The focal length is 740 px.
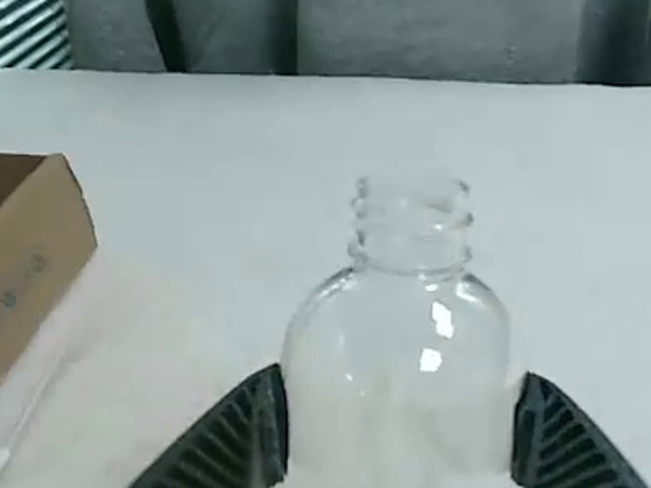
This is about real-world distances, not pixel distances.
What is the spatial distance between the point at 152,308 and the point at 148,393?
0.047 m

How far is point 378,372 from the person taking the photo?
12.9cm

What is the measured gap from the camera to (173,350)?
295 millimetres

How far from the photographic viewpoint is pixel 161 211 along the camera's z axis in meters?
0.370

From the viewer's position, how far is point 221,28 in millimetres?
522

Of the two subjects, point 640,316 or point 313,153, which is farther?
point 313,153

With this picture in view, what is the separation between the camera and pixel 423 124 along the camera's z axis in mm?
402

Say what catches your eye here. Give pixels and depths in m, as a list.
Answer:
- open bottle (398, 293): 0.134 m

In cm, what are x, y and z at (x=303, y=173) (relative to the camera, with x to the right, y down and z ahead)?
(-1.1, -3.6, 38.0)

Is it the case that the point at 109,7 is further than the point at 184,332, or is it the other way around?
the point at 109,7

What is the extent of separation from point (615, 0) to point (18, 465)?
372mm

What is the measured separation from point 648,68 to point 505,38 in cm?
8.6

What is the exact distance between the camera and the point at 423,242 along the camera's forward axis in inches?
5.24

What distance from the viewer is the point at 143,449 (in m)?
0.261

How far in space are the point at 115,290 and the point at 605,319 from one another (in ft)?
0.666

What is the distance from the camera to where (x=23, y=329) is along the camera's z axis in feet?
1.001

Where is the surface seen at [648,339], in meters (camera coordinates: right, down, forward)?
(0.120, 0.035, 0.264)

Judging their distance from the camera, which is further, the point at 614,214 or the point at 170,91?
the point at 170,91
